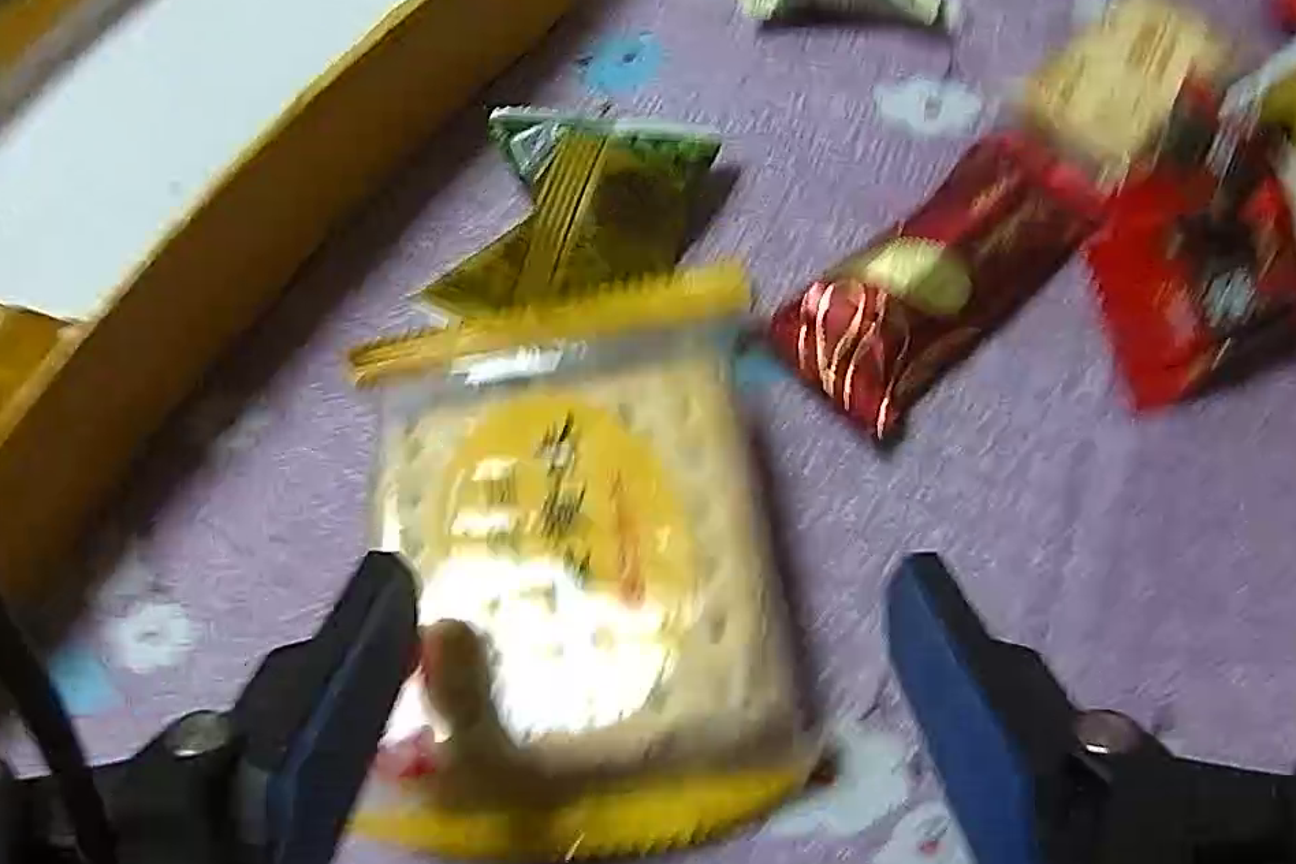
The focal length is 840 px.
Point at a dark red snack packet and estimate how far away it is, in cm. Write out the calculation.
Pixel: (908, 304)
Opposite edges: (894, 227), (995, 327)
Size in pixels = √((995 - 894)² + (327 - 227)²) = 142 px
Real size ≈ 2.9 cm
Distance from the camera = focal length · real size / size in pixels = 840 · 2.9 / 142 = 17.2 cm
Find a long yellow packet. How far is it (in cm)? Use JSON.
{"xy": [604, 686], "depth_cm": 11.8}
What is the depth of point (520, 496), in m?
0.14
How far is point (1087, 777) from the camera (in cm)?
6.8
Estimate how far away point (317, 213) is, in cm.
19.5
